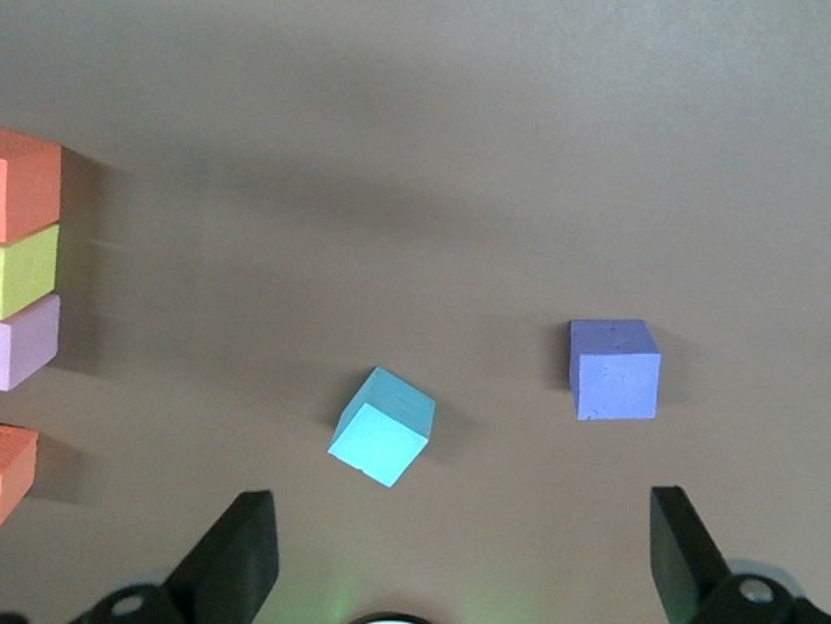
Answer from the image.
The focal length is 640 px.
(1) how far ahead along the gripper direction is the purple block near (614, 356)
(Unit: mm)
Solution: The purple block near (614, 356): 317 millimetres.
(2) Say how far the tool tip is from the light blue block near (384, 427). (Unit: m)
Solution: I estimate 0.360 metres.
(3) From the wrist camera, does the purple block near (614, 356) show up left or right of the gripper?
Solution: Right, that's it.
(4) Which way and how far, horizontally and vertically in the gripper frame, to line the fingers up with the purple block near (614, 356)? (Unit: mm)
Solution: Shift 95 millimetres right and 47 millimetres down.
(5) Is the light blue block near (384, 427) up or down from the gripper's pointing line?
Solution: The gripper should go down.
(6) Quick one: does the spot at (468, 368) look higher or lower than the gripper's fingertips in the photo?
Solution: The spot at (468, 368) is higher in the photo.
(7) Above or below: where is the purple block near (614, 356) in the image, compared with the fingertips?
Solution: The purple block near (614, 356) appears above the fingertips in the image.
